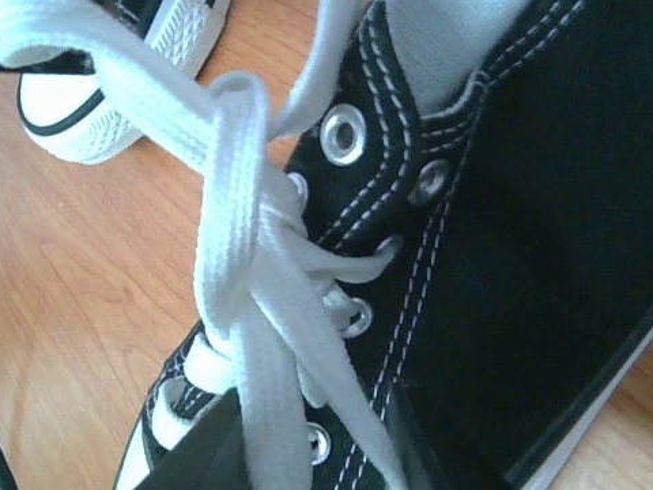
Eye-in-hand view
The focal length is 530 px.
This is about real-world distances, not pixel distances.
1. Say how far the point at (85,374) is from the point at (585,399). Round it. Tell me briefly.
Roughly 9 in.
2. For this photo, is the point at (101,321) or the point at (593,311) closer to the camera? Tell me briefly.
That would be the point at (593,311).
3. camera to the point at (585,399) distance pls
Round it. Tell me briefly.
Estimated at 4 in.
